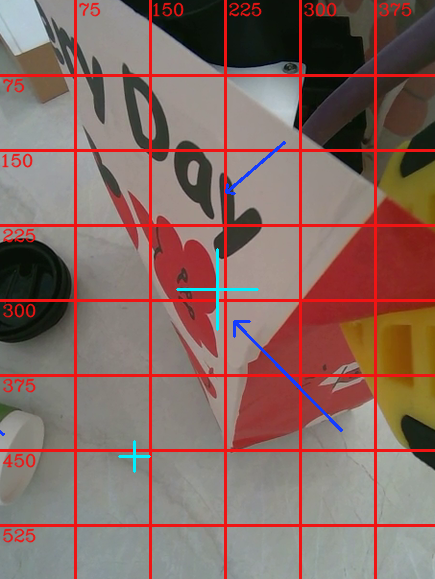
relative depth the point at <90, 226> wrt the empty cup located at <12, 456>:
0.125 metres
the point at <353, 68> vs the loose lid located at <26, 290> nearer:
the point at <353, 68>
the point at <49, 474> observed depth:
0.290 metres
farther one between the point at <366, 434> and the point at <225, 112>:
the point at <366, 434>
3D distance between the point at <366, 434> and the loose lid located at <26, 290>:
0.308 metres
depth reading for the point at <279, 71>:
0.152 metres
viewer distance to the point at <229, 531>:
0.268 metres
